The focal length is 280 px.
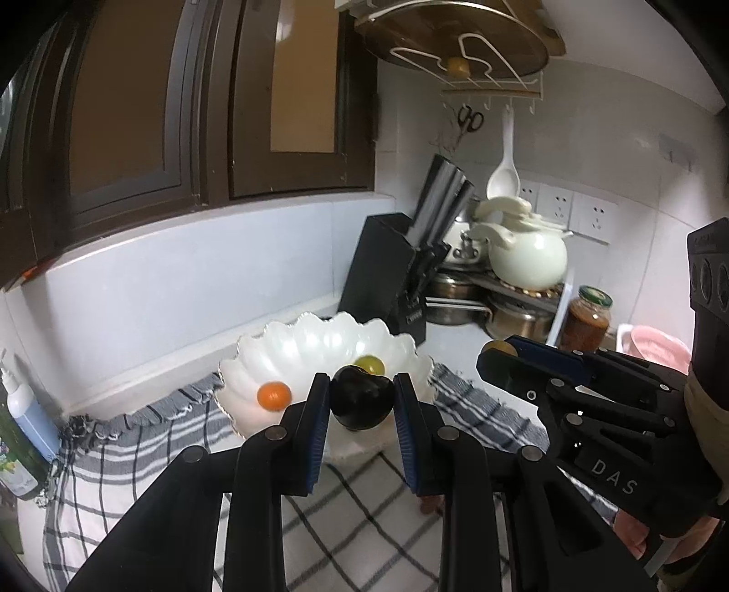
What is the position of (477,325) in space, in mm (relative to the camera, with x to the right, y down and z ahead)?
(261, 35, 593)

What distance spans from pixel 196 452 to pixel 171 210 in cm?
46.3

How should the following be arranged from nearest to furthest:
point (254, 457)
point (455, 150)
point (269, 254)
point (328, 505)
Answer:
point (254, 457)
point (328, 505)
point (269, 254)
point (455, 150)

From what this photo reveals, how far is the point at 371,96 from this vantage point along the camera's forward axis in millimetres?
522

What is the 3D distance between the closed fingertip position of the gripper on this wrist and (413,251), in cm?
28.6

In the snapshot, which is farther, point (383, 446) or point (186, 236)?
point (186, 236)

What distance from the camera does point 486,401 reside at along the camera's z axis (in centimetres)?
37.8

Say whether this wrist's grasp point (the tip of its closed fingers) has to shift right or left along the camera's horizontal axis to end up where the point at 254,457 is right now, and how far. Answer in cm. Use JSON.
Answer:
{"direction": "left", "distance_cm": 2.9}

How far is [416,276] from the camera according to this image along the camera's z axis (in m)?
0.412

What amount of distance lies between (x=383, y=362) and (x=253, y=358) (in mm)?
200

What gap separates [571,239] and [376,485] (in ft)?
2.009

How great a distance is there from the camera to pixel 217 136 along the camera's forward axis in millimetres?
351

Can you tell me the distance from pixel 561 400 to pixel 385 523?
0.234m

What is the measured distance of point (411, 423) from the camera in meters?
0.086

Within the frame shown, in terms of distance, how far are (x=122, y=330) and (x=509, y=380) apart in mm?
453

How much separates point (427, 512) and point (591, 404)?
0.234 meters

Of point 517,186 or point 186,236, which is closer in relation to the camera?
point 186,236

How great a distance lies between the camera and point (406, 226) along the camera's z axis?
43.2 cm

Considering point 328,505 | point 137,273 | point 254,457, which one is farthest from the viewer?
point 137,273

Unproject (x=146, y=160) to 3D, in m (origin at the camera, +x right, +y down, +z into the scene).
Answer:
(-0.383, -0.267, 0.334)

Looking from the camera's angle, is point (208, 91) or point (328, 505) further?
point (208, 91)

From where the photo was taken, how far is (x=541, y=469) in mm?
56

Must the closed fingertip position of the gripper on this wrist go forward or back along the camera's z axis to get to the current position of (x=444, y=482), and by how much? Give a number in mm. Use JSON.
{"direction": "back", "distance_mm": 65}

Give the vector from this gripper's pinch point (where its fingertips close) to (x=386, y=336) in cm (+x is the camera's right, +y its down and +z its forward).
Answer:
(3.9, 0.8, 31.2)

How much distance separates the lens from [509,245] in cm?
36.5

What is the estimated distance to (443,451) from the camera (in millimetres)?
72

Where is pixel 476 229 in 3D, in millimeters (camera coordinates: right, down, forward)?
(200, -140, 446)
